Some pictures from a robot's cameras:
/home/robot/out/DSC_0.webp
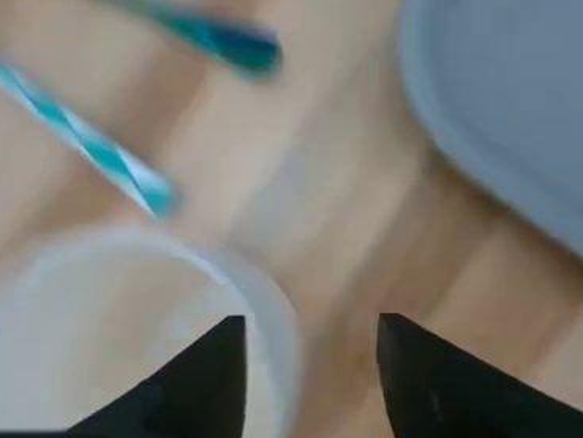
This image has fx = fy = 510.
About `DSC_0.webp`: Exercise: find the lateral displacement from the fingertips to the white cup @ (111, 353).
8 centimeters to the left
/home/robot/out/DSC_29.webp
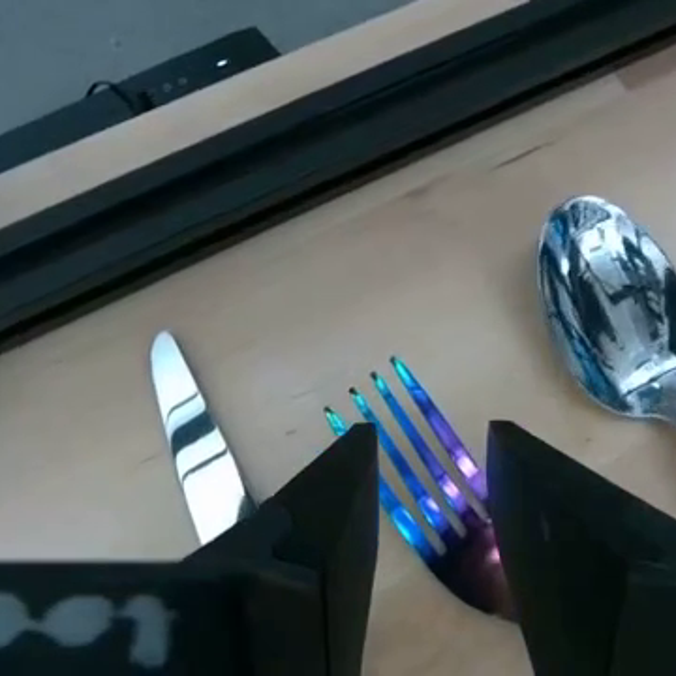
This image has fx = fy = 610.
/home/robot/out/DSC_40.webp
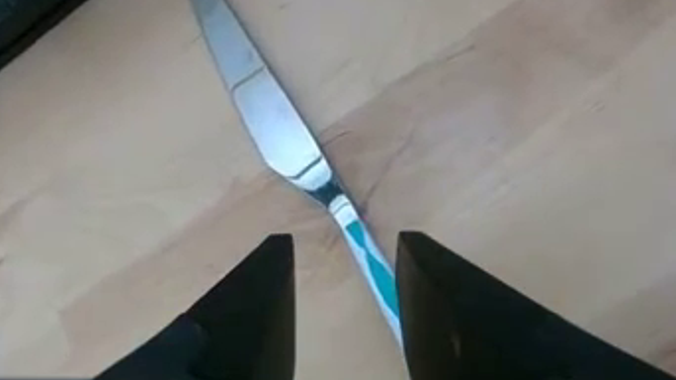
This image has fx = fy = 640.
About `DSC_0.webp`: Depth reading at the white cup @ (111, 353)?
approx. 23 centimeters
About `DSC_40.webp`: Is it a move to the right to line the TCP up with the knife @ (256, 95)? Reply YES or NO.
NO
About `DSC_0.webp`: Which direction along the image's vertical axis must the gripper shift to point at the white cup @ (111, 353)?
down
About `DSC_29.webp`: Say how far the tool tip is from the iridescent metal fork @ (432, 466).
approx. 4 centimeters
